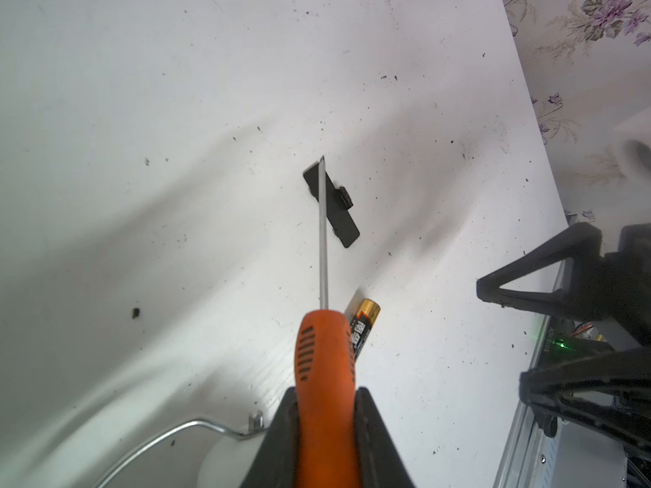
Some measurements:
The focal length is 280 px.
Prompt: Is the distance from the camera to the surface at (295,59) smaller than the distance from the camera to the surface at (418,224)? True or false?
Response: true

Prompt: Is the distance from the camera to the surface at (586,186) smaller than the distance from the camera to the surface at (165,290)? True or false?
Response: false

Prompt: Is the distance from the camera to the surface at (109,179) smaller than the distance from the camera to the surface at (232,342)? True or false?
Response: true

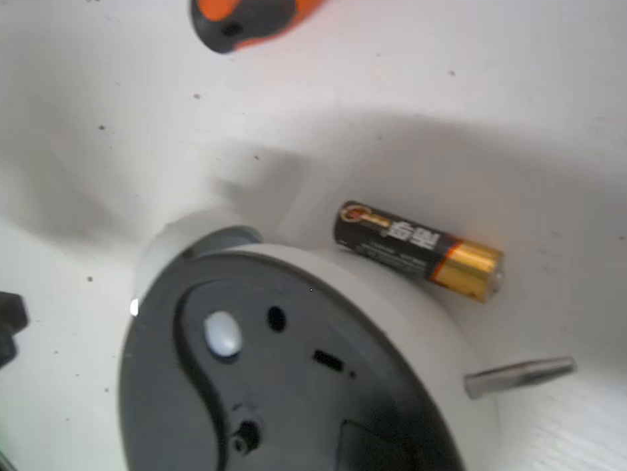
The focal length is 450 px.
Prompt: Is the distance from the camera to the surface at (442,420) smaller than the distance from the camera to the surface at (466,329)? True or false?
Response: true

Prompt: Is the distance from the camera to the surface at (317,443) smaller than the distance from the camera to the surface at (429,140)? True or false?
Response: true

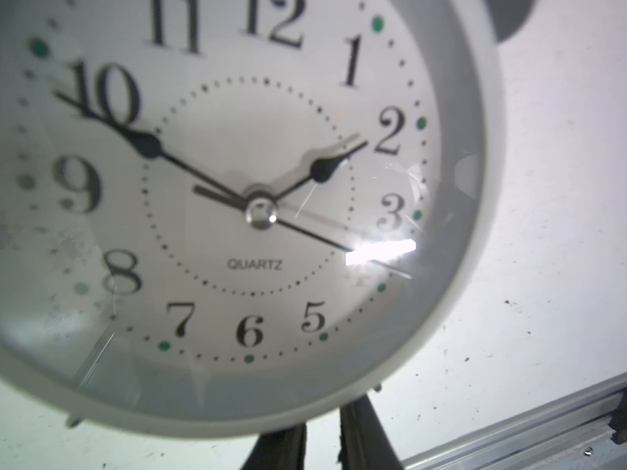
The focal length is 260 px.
Prompt: Is the distance from the camera to the surface at (511,148) smaller than the distance from the camera to the surface at (526,239)? True or false?
Response: true

Prompt: Is the distance from the camera to the surface at (475,300) smaller than the distance from the camera to the surface at (359,430)? True or false?
Response: false

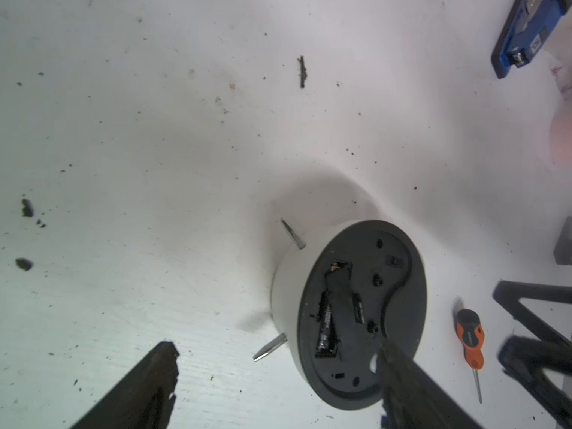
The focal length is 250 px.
Prompt: Is the distance from the camera to the surface at (318,187) smaller than the distance from the camera to the surface at (38,320)? True or false?
Response: false

Prompt: Is the distance from the camera to the surface at (410,148) smaller than the distance from the camera to the surface at (207,374)? True or false?
Response: false

